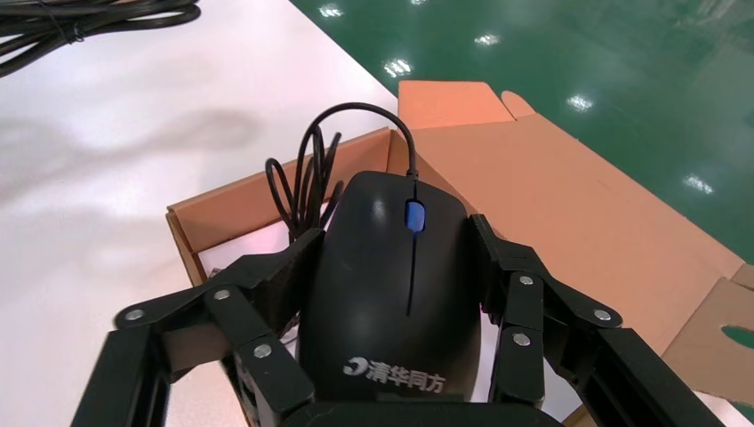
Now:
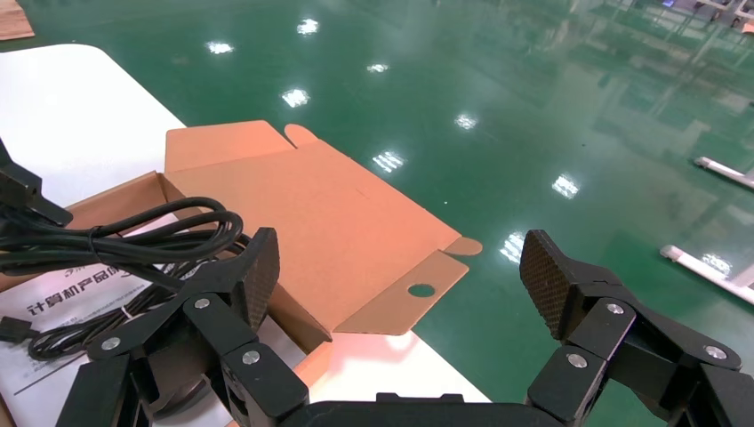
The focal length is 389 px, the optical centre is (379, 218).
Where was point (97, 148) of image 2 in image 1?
[296, 97]
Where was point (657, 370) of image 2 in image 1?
on the gripper
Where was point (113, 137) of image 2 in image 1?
[310, 87]
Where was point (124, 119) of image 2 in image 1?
[319, 70]
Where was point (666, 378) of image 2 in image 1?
on the gripper
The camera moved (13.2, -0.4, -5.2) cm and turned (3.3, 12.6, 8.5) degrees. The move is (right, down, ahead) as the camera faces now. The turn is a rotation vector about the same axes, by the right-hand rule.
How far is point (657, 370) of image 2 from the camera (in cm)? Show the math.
Match in image 1: it moves with the camera, so can't triangulate
Estimated depth: about 9.1 cm
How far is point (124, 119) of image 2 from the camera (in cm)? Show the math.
Match in image 1: (319, 70)
Lens distortion: small
Without the rotation = (319, 70) rotated by (-3.3, -12.6, -8.5) degrees = (208, 104)
Disparity in x = 208 - 124 = 84 px
Pixels from centre = 208 - 379 = -171 px
Depth = (focal length * move right - pixels from centre * move ahead) / disparity = (389 * 13.2 - (-171) * (-5.2)) / 84 = (5134.8 - 889.2) / 84 = 4245.6 / 84 = 50.5 cm
